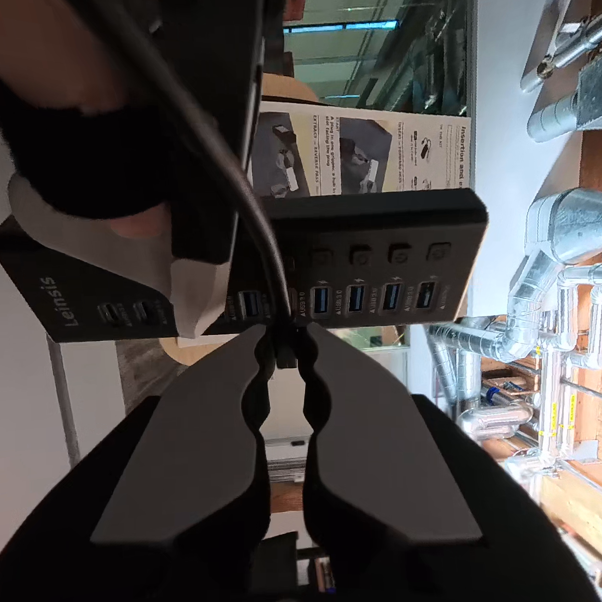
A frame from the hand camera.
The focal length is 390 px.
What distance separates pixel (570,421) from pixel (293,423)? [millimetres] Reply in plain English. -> The distance is about 2582 millimetres.
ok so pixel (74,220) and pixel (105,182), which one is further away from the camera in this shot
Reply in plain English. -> It would be pixel (74,220).
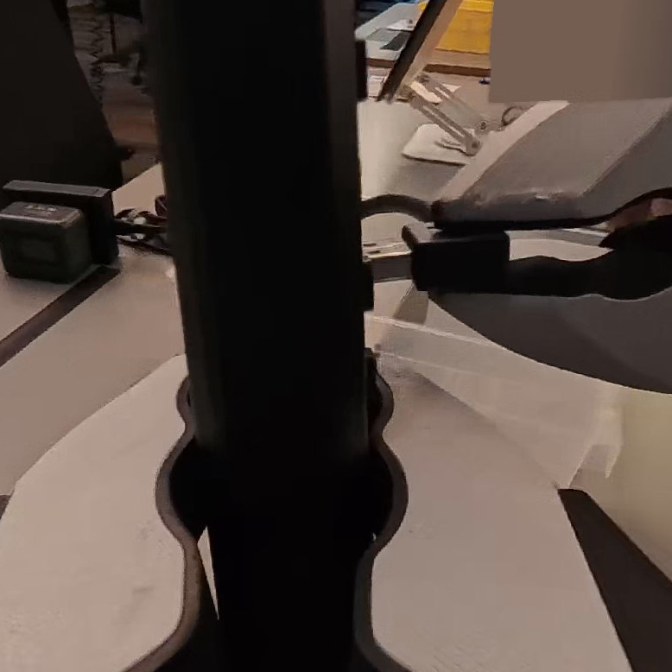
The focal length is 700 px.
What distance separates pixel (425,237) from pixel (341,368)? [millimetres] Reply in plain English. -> The distance is about 36 millimetres.
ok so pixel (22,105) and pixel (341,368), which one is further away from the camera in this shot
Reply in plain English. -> It would be pixel (22,105).
